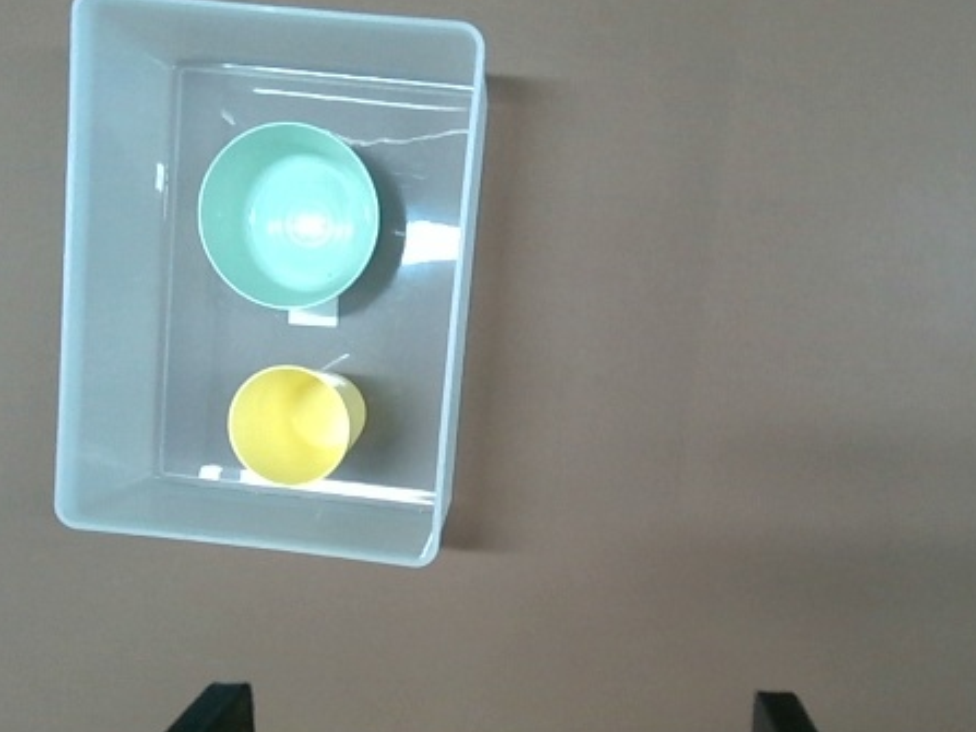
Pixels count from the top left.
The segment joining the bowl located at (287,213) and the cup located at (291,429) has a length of 153mm.
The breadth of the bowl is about 121mm.
